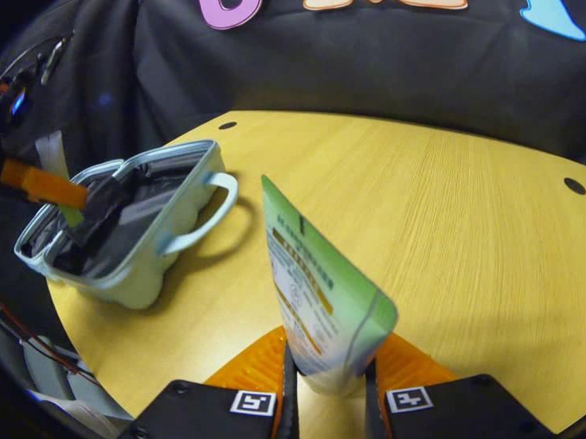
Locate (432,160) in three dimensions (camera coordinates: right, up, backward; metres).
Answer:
(0.256, 0.126, -0.414)

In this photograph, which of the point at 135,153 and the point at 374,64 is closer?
the point at 374,64

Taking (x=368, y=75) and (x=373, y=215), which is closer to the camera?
(x=373, y=215)

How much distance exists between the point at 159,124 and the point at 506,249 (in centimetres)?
130.8

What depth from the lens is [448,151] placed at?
43.2 cm

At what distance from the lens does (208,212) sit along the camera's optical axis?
38.5cm

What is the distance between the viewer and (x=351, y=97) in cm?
57.1

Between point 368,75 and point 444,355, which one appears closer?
point 444,355

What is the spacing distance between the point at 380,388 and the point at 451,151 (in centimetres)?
51.4

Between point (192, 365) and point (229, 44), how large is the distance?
85.5 cm

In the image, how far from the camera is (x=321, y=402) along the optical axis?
161mm

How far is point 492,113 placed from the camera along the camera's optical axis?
406 mm

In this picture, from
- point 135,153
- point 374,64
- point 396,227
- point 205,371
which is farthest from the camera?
point 135,153

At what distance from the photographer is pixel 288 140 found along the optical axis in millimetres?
552

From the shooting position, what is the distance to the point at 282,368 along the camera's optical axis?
0.296 feet

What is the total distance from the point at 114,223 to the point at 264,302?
0.323 metres

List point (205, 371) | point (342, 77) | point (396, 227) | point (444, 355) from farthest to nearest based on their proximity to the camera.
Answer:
1. point (342, 77)
2. point (396, 227)
3. point (205, 371)
4. point (444, 355)

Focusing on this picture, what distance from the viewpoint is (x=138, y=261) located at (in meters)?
0.230

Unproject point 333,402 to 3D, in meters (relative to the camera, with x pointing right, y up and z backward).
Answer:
(0.026, -0.172, -0.159)

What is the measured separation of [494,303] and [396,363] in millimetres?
200

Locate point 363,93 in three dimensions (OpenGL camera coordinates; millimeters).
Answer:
(164, 356, -548)

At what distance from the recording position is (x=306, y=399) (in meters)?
0.165

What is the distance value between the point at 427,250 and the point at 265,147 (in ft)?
1.342
